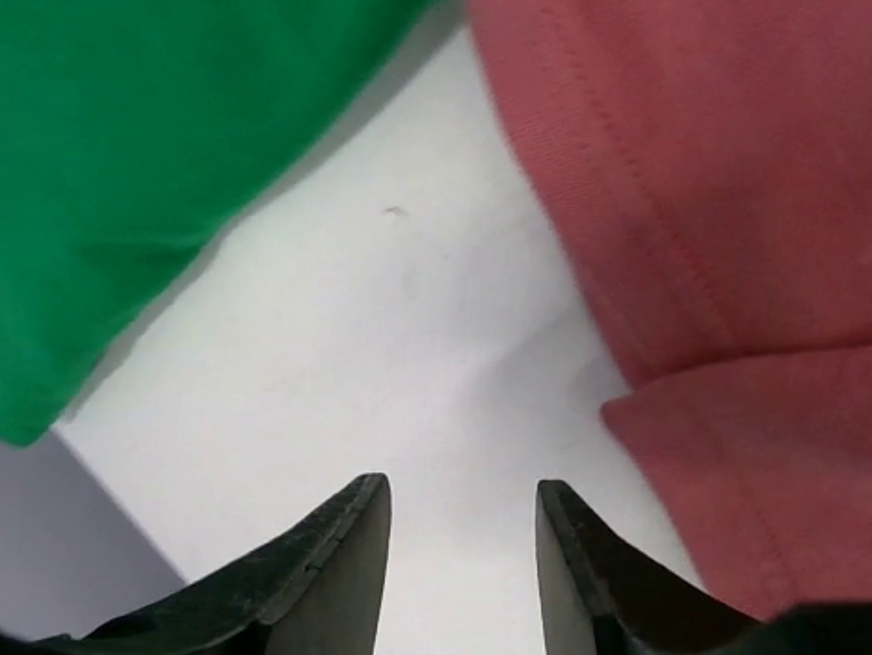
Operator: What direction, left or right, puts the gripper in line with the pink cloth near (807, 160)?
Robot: Right.
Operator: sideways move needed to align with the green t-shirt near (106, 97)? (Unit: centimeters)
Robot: Left: 7.4 cm.
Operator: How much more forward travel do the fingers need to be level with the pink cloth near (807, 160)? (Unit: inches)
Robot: 1.2 in.
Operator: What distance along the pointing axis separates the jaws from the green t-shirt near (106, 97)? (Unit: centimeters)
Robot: 6.1 cm.
